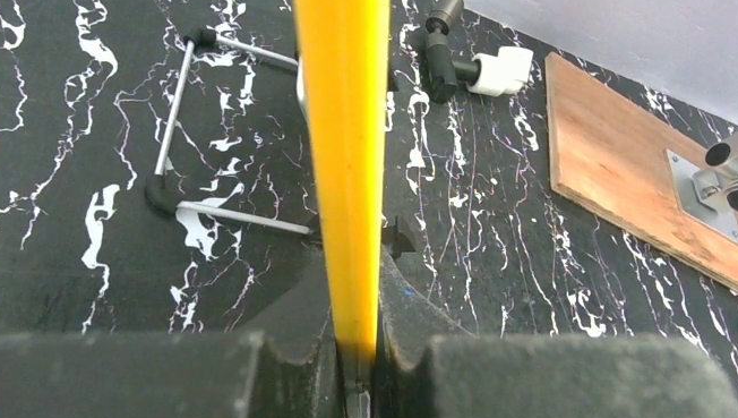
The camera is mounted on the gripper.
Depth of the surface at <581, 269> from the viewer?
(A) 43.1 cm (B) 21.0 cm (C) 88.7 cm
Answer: (A) 43.1 cm
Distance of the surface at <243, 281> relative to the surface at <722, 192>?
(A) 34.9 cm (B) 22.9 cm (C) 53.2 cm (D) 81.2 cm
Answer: (C) 53.2 cm
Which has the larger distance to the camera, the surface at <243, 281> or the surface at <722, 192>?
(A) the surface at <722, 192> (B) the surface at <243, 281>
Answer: (A) the surface at <722, 192>
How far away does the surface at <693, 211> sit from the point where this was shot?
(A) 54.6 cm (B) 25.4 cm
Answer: (A) 54.6 cm
